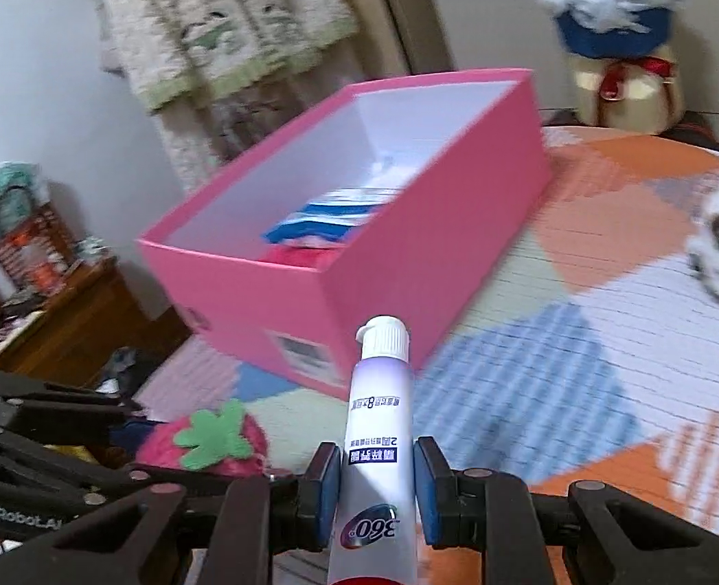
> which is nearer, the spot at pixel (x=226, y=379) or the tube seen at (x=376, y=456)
The tube seen at (x=376, y=456)
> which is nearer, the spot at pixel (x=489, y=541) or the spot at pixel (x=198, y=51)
The spot at pixel (x=489, y=541)
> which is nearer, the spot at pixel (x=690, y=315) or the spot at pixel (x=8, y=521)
The spot at pixel (x=8, y=521)
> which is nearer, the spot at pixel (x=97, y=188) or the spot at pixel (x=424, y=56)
The spot at pixel (x=424, y=56)
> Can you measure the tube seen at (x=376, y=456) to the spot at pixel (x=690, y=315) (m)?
0.249 m
